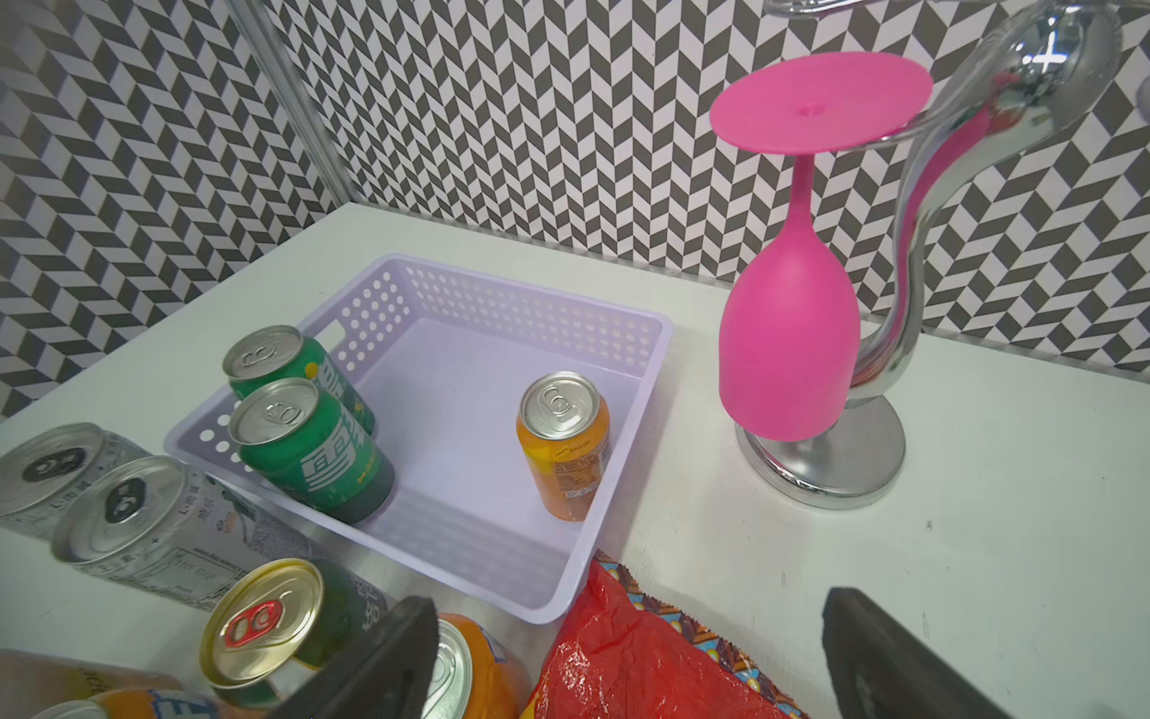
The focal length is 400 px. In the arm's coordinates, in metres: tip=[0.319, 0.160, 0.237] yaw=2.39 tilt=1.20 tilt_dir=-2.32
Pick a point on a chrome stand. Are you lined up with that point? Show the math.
Chrome stand: at (822, 461)
Where the gripper would land if it went straight down: (615, 699)
Error right in the image ≈ 0.179 m
Error up in the image ≈ 0.155 m
Image right, in the arm's axes = (cos(yaw), sin(yaw)) = (cos(2.39), sin(2.39)) = (-0.731, 0.683)
Image up, in the arm's axes = (-sin(yaw), cos(yaw)) = (-0.683, -0.731)
Move = error right · image right + error up · image up = 0.179 · (-0.731, 0.683) + 0.155 · (-0.683, -0.731) = (-0.237, 0.009) m
New position = tip + move = (0.319, 0.160) + (-0.237, 0.009) = (0.082, 0.169) m
Length of the move = √((-0.237)² + 0.009²) = 0.237 m
Lined up (within 0.02 m)? 0.237 ≥ 0.02, so no
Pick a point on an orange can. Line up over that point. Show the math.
Orange can: at (562, 441)
Where the gripper would land if it went straight down: (615, 699)
Error right in the image ≈ -0.031 m
Error up in the image ≈ 0.121 m
Image right, in the arm's axes = (cos(yaw), sin(yaw)) = (cos(2.39), sin(2.39)) = (-0.731, 0.683)
Image up, in the arm's axes = (-sin(yaw), cos(yaw)) = (-0.683, -0.731)
Move = error right · image right + error up · image up = -0.031 · (-0.731, 0.683) + 0.121 · (-0.683, -0.731) = (-0.060, -0.110) m
New position = tip + move = (0.319, 0.160) + (-0.060, -0.110) = (0.259, 0.050) m
Length of the move = √((-0.060)² + (-0.110)²) = 0.125 m
Lined up before moving (within 0.02 m)? 0.125 ≥ 0.02, so no
